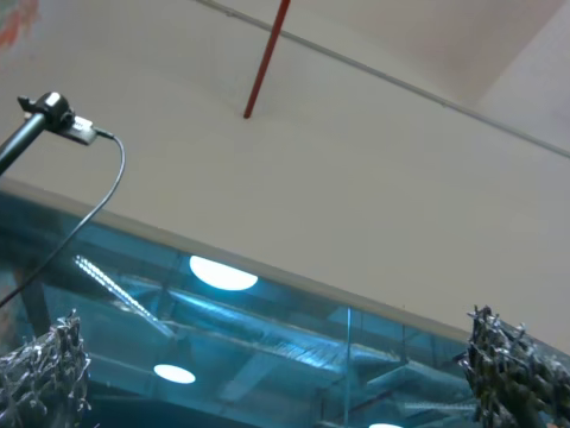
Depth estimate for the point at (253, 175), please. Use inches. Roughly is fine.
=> Close to 60 in.
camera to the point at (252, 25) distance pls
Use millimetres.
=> It's about 2101 mm away.
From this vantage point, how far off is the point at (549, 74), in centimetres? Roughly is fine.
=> 205 cm from the camera.
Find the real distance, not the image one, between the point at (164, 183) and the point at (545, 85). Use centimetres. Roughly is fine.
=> Just about 204 cm.
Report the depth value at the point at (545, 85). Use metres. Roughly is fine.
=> Somewhere near 2.09 m.
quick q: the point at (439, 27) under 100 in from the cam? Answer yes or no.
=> yes
